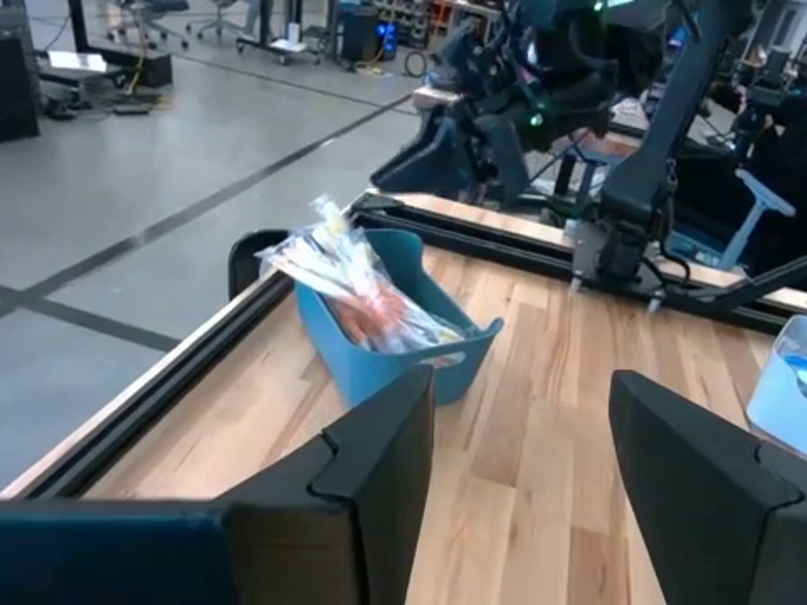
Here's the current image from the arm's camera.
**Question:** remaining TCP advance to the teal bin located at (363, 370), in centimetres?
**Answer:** 28.4

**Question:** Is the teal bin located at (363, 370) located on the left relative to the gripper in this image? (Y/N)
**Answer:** Y

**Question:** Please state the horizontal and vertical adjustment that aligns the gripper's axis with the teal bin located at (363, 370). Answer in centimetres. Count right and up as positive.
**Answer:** -9.9, -13.5

